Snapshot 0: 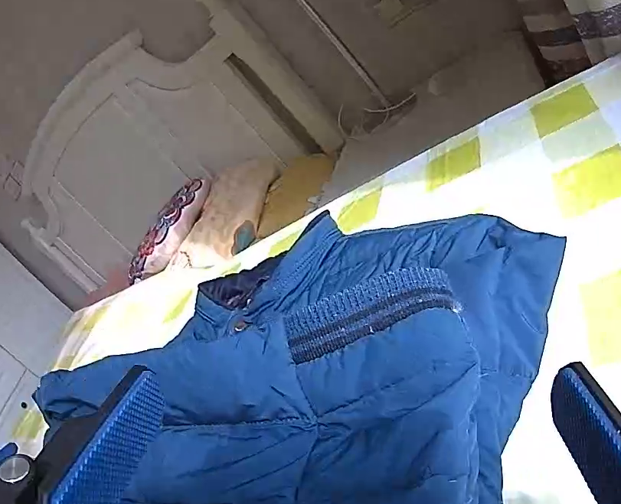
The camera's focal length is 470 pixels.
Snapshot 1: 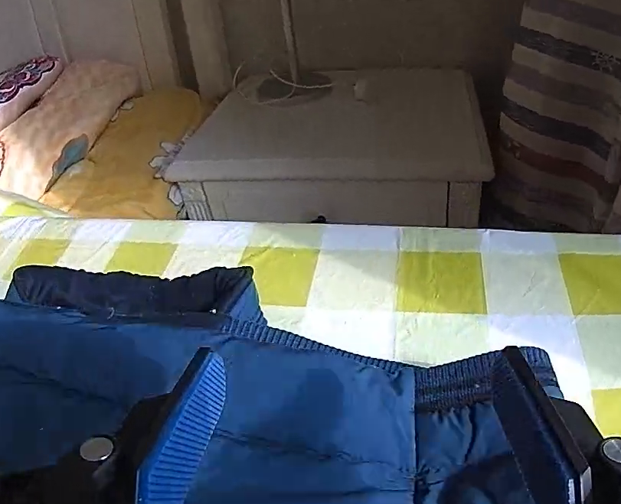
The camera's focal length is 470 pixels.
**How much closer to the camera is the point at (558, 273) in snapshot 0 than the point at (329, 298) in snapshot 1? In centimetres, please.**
7.5 centimetres

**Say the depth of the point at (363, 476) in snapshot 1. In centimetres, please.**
approximately 17.9 centimetres

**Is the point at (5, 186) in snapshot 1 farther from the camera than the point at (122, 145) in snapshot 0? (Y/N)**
N

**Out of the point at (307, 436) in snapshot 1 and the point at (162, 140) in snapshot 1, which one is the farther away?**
the point at (162, 140) in snapshot 1

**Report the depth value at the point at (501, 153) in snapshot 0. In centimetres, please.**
approximately 36.6 centimetres

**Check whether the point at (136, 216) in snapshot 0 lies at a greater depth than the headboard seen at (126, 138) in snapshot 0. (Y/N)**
Y

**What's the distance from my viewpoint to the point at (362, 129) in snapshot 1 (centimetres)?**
approximately 74.4 centimetres

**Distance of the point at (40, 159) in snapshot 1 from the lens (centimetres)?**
approximately 76.1 centimetres

